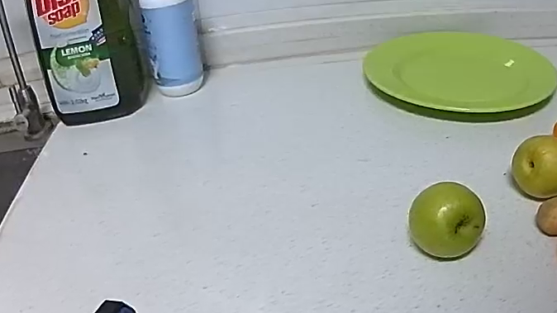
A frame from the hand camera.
**Question:** If you read the photo like a line of Hebrew text, does the green apple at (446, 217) come before or after the middle?
**Answer:** before

**Question:** Would swinging the camera right bring the green apple closer to the middle of the image?
**Answer:** yes

